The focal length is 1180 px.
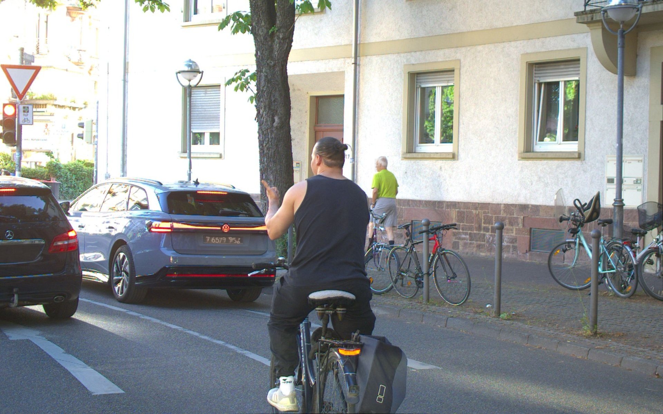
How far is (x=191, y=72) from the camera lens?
2358 centimetres

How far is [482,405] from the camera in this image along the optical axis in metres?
8.32

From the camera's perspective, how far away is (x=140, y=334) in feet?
37.8

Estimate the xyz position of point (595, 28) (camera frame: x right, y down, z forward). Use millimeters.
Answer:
(4307, -2798, 19130)

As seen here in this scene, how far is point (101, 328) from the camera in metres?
12.0

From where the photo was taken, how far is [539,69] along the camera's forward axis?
2022 cm

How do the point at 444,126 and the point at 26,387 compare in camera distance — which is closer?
the point at 26,387

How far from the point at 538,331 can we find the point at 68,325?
4814mm

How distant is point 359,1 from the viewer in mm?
23867

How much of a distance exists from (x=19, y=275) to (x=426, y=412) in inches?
210

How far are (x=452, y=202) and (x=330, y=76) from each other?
14.4 ft

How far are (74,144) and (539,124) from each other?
58.7m

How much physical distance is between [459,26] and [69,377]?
46.5 feet

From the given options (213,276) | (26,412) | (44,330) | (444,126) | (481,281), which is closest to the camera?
(26,412)

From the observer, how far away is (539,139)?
20.3 metres

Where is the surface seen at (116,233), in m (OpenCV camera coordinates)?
(-2.64, 0.38, 14.71)

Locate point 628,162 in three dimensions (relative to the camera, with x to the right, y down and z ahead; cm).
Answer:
(467, -63, 1847)

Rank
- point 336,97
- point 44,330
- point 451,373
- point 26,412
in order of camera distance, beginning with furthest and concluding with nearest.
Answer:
1. point 336,97
2. point 44,330
3. point 451,373
4. point 26,412

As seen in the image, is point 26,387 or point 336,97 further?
point 336,97

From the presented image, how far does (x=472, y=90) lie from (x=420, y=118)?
1.54 metres

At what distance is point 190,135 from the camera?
27367mm

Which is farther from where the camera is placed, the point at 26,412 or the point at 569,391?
the point at 569,391

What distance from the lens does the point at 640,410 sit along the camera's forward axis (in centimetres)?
836
